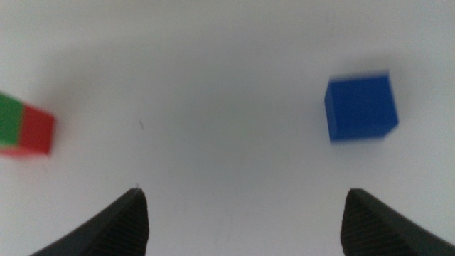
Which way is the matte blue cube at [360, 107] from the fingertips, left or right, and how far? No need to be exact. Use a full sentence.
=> I need to move sideways to line up with the matte blue cube at [360, 107], and the move is 11 cm to the right.
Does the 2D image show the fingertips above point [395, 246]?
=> Yes.
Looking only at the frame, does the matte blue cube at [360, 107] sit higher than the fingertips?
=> Yes.
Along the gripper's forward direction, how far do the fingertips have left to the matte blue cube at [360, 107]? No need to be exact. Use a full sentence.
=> For the fingertips to be even with the matte blue cube at [360, 107], the arm must advance 17 cm.
